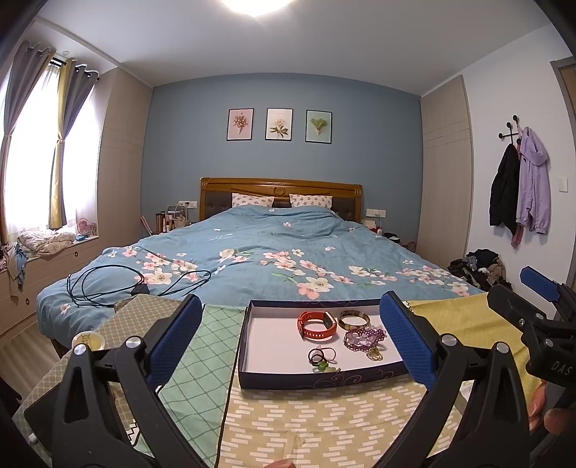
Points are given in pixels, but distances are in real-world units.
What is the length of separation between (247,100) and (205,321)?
2.590 meters

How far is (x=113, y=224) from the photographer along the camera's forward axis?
6.319 ft

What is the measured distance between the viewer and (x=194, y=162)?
238.1cm

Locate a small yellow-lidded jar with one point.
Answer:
(88, 340)

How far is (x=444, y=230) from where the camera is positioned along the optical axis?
1.993 meters

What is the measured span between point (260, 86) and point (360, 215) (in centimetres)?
195.8

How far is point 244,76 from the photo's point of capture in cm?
220.1

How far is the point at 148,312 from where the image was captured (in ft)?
1.114

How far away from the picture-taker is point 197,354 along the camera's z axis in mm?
263

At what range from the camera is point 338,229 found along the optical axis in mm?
1901

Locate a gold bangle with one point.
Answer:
(355,319)

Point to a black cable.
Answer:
(108, 284)

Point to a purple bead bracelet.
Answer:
(364, 338)

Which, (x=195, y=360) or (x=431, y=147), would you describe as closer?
(x=195, y=360)

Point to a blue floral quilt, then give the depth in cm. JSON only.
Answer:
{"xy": [274, 259], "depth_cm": 85.1}

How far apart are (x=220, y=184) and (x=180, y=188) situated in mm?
570

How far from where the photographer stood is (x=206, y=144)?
2346 millimetres

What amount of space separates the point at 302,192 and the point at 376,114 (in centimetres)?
137.2

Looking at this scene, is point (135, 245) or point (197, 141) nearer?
point (135, 245)

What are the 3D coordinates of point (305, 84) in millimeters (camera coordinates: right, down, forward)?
(182, -1769, 2229)

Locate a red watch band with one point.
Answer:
(317, 325)

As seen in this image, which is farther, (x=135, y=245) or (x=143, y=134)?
(x=143, y=134)

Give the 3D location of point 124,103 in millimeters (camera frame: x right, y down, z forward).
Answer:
(-1942, -1495, 1707)
